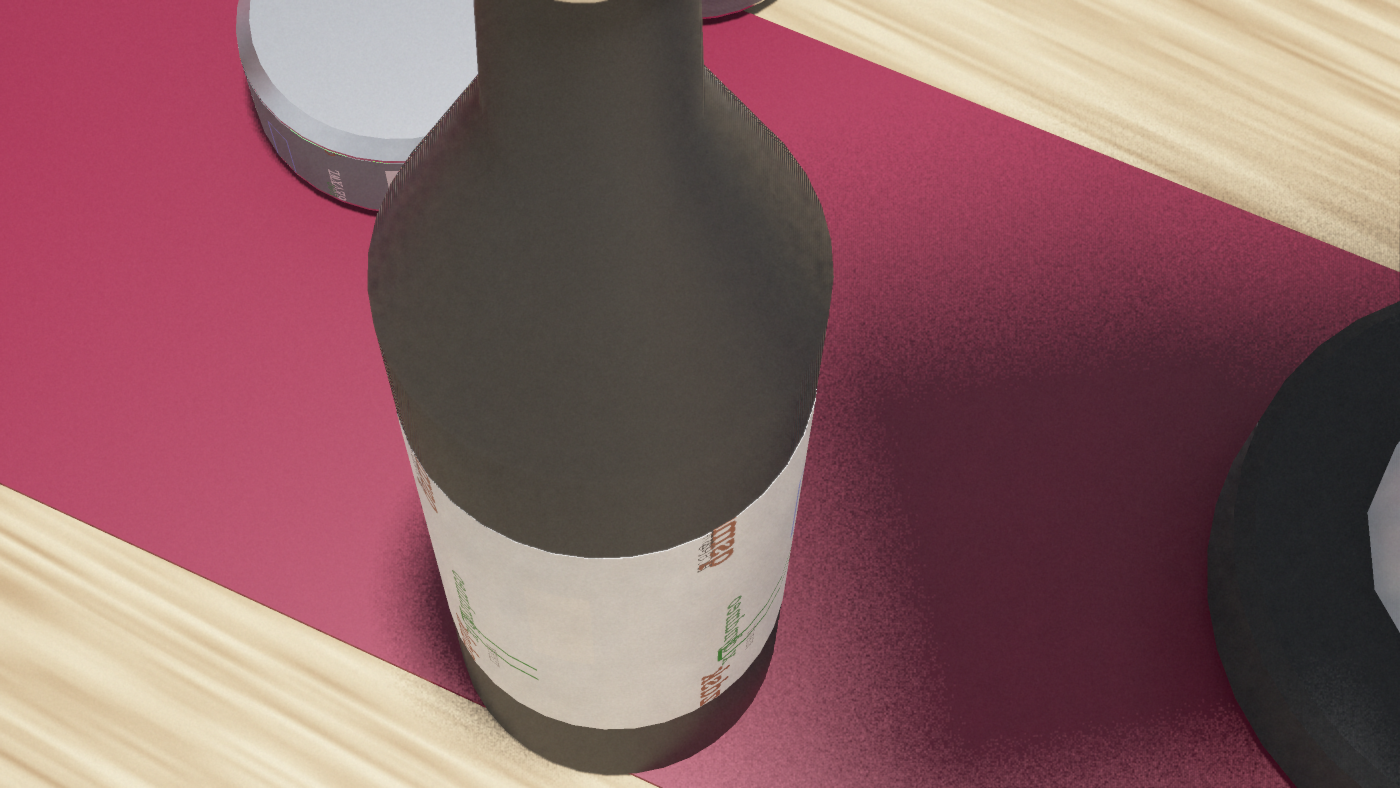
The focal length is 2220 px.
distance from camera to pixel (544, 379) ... 332mm
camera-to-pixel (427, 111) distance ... 547mm
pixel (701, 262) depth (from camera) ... 323mm
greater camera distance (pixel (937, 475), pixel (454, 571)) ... pixel (937, 475)
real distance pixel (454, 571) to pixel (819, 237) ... 114mm
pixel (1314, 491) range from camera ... 510mm
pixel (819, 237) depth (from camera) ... 357mm
